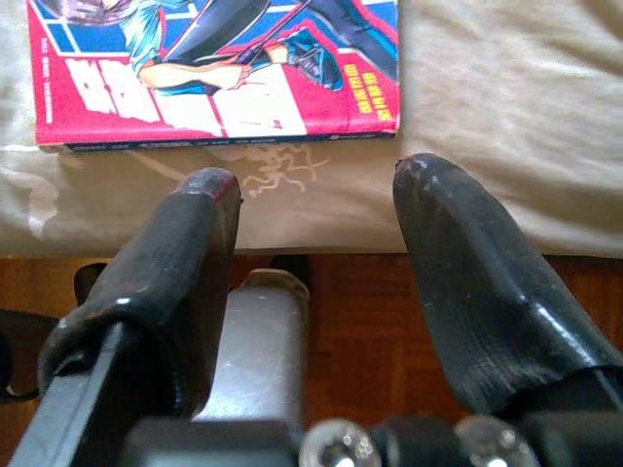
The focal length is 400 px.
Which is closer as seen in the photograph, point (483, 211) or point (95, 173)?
point (483, 211)

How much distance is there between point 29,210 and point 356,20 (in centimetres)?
22.6

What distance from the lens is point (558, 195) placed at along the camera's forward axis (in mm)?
216

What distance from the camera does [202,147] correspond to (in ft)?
0.721

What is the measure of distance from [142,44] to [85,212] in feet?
0.354

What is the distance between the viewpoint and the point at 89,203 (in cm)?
24.0

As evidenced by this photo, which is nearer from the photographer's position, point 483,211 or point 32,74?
point 483,211

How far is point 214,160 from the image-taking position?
0.222 meters

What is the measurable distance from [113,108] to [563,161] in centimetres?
24.6

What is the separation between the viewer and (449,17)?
0.205 meters

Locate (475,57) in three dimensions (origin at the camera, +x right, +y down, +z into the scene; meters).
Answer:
(0.088, -0.092, 0.205)

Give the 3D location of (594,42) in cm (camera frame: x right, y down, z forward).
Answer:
(14.8, -9.8, 20.0)

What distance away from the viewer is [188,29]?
20.7 centimetres

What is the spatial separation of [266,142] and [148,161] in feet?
0.233

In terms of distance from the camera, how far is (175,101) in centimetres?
21.0

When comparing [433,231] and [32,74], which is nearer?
[433,231]

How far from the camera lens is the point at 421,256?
0.277 feet
